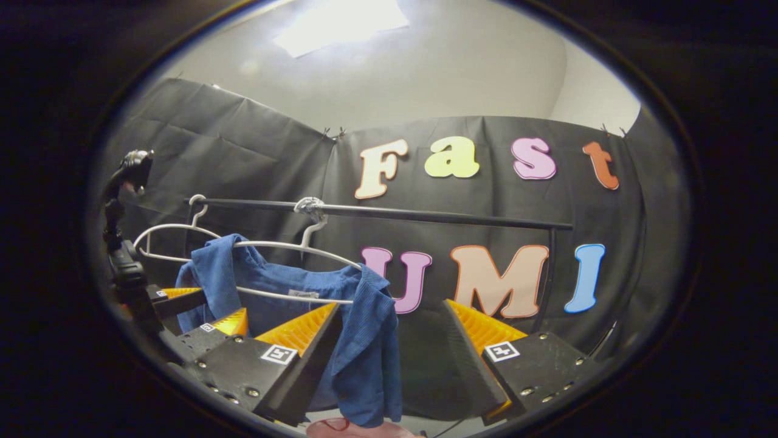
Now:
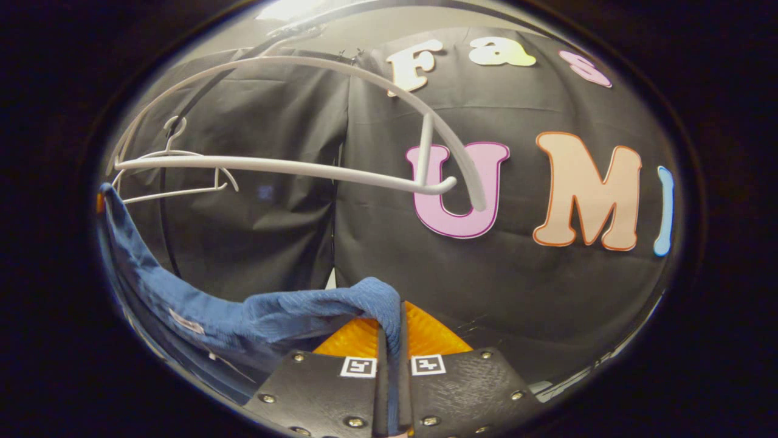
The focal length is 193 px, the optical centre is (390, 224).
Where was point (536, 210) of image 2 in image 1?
[448, 297]
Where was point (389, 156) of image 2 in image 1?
[349, 250]
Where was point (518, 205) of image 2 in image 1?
[436, 294]
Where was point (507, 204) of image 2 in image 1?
[429, 293]
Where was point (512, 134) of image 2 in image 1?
[438, 245]
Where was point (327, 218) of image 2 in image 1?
hidden
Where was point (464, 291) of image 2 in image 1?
[400, 348]
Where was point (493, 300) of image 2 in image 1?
[422, 354]
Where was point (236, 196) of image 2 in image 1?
hidden
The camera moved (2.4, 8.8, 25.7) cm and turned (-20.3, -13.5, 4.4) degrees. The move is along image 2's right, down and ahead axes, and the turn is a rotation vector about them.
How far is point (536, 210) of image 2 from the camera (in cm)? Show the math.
Match in image 1: (448, 297)
Lens distortion: too large to triangulate
Depth: about 36.3 cm
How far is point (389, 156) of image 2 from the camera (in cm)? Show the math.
Match in image 1: (349, 250)
Lens distortion: too large to triangulate
Depth: about 64.7 cm
